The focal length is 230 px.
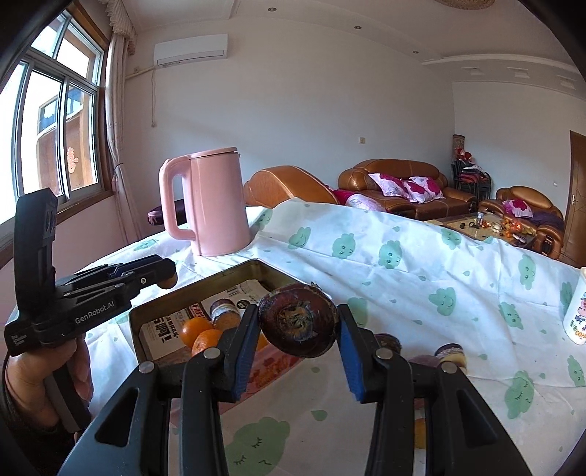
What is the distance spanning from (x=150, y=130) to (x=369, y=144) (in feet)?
8.92

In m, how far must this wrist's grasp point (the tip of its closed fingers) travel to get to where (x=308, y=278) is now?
0.21

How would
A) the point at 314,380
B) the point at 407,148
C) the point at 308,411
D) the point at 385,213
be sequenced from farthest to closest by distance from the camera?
the point at 407,148
the point at 385,213
the point at 314,380
the point at 308,411

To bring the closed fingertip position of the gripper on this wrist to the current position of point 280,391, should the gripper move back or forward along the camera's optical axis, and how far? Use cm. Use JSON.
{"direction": "forward", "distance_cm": 4.8}

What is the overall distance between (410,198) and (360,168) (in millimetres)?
737

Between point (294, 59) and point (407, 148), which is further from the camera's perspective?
point (407, 148)

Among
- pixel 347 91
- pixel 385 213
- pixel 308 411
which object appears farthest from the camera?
pixel 347 91

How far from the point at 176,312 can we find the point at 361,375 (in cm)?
26.6

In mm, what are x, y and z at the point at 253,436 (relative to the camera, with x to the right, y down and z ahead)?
(-34, 148, 134)

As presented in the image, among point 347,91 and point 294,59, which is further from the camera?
point 347,91

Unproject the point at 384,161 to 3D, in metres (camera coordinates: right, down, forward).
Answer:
(1.187, -1.221, 2.675)

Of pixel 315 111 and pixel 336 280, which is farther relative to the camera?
pixel 315 111

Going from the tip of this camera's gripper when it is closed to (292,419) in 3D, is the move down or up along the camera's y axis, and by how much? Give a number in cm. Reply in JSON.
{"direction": "down", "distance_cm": 10.3}

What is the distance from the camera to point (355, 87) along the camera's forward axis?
91.82 inches

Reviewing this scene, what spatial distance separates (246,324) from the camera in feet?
0.32

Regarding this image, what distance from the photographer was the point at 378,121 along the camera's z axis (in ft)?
8.63

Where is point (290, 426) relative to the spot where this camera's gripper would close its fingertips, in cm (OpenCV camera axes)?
(-0.5, 10.6, 1.4)

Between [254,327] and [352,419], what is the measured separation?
0.13 meters

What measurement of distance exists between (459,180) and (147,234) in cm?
470.5

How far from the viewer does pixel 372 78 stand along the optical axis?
7.666 ft

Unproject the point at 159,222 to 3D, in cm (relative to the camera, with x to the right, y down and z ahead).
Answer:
(-114.9, -24.9, 163.2)

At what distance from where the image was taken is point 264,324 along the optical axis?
110 millimetres

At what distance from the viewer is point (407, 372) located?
63 mm

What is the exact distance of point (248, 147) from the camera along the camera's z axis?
2220 millimetres

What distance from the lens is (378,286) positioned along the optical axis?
1.044 ft

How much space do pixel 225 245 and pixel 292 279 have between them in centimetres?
22.7

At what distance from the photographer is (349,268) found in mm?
373
